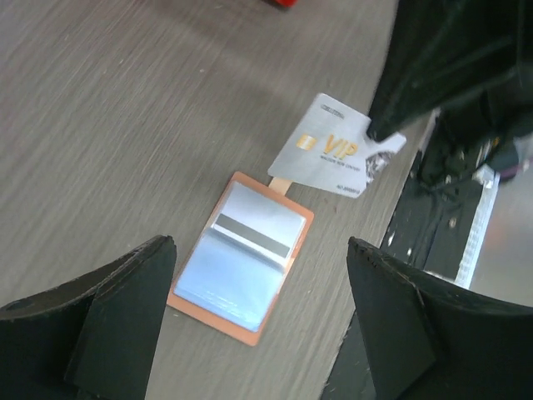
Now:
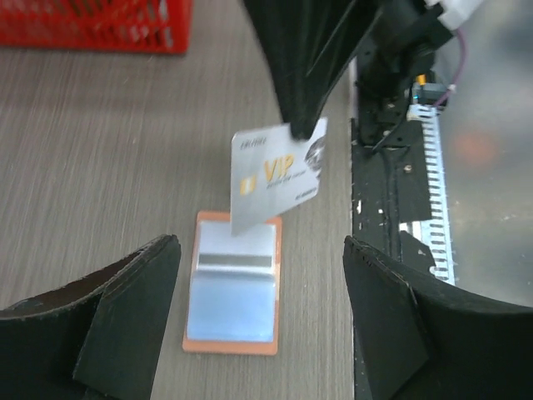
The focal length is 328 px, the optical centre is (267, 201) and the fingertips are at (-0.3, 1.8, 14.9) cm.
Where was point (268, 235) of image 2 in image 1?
[295, 226]
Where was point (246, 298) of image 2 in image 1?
[249, 278]
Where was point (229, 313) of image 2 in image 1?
[225, 284]
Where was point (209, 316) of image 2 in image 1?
[205, 278]
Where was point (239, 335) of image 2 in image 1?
[225, 311]
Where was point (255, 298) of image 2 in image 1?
[257, 281]
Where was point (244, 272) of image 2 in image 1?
[256, 252]
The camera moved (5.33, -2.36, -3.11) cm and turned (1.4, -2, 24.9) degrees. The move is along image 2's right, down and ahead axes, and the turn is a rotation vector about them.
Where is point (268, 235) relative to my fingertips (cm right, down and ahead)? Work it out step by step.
Same point in image 1: (295, 226)
Lens distortion: small
Corrected for the turn = (295, 226) rotated by (-1.4, 2, -24.9) degrees = (316, 217)
Parallax in x = 316 − 268 = 48 px
Pixels from centre = 316 − 267 = 49 px
Depth = (focal length × move right − pixels from centre × move ahead) ÷ parallax = (328 × 5.33 − 49 × (-3.11)) ÷ 48 = (1748.24 − (-152.39)) ÷ 48 = 1900.63 ÷ 48 = 39.6 cm
Right of the camera = (x − centre x) × depth ÷ focal length = (268 − 267) × 39.6 ÷ 328 = 0.1 cm
Down from the camera = (y − centre y) × depth ÷ focal length = (235 − 201) × 39.6 ÷ 328 = 4.1 cm
Offset = (right, down, depth) − fingertips = (0.1, 4.1, 39.6) − (-0.3, 1.8, 14.9) = (0.4, 2.3, 24.7) cm
Between the fingers? no
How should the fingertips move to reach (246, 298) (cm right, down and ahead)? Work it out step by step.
Same point in image 1: (249, 278)
Lens distortion: small
Corrected for the turn = (249, 278) rotated by (-1.4, 2, -24.9) degrees = (296, 284)
Parallax in x = 296 − 246 = 50 px
Pixels from centre = 296 − 267 = 29 px
Depth = (focal length × move right − pixels from centre × move ahead) ÷ parallax = (328 × 5.33 − 29 × (-3.11)) ÷ 50 = (1748.24 − (-90.19)) ÷ 50 = 1838.43 ÷ 50 = 36.8 cm
Right of the camera = (x − centre x) × depth ÷ focal length = (246 − 267) × 36.8 ÷ 328 = -2.4 cm
Down from the camera = (y − centre y) × depth ÷ focal length = (298 − 201) × 36.8 ÷ 328 = 10.9 cm
Offset = (right, down, depth) − fingertips = (-2.4, 10.9, 36.8) − (-0.3, 1.8, 14.9) = (-2.1, 9.1, 21.9) cm
Between the fingers? no
